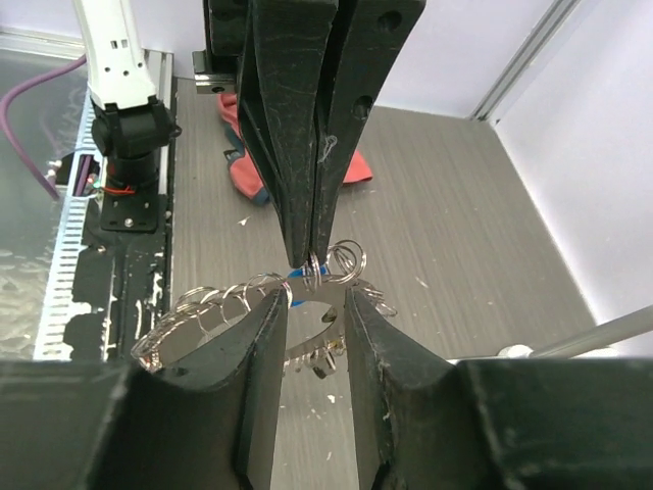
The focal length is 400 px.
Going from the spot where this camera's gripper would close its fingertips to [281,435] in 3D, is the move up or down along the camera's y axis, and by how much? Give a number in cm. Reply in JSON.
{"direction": "down", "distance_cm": 19.5}

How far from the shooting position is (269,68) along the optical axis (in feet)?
0.40

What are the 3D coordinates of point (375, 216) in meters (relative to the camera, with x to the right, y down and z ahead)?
(0.093, -0.055, 0.681)

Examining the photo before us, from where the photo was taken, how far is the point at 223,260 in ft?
1.82

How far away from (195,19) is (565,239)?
80.4 centimetres

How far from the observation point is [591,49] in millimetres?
737

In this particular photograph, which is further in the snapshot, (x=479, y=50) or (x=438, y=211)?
(x=479, y=50)

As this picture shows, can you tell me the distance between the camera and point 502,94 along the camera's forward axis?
93.0 cm

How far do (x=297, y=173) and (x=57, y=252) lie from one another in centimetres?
46.3

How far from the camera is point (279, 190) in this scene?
0.18 m

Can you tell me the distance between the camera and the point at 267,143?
0.17m

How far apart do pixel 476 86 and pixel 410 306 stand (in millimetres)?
613

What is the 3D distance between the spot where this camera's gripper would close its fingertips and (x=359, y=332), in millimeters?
50

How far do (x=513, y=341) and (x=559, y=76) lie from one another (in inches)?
21.83

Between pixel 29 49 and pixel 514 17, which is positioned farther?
pixel 514 17

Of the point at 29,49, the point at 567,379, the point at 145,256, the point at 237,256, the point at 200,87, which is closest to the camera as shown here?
the point at 567,379

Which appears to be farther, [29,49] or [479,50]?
[479,50]

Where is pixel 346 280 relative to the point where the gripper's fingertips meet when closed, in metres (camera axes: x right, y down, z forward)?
(0.015, -0.003, 0.048)

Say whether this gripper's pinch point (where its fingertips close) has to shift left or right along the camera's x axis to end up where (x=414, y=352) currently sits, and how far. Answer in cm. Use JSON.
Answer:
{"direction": "right", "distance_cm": 2.2}

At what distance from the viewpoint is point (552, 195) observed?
81.0 centimetres

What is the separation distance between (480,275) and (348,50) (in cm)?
62.1

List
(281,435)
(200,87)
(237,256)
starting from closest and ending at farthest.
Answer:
(200,87), (281,435), (237,256)

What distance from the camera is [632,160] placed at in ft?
2.19

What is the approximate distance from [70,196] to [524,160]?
0.87 m

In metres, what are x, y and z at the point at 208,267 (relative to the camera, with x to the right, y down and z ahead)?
(-0.152, 0.025, 0.542)

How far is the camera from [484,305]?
64.3 centimetres

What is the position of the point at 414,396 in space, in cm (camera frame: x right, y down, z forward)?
(1.1, 1.6, 4.5)
